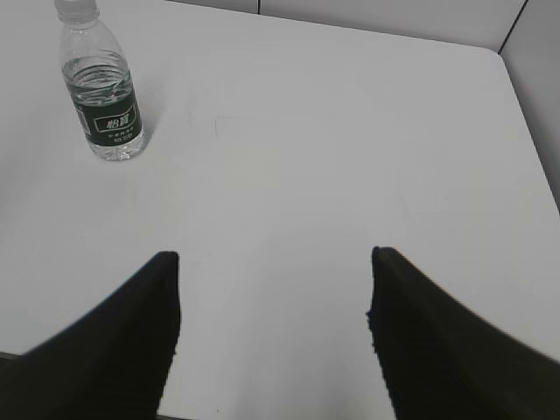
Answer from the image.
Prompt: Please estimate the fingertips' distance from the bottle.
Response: 33.4 centimetres

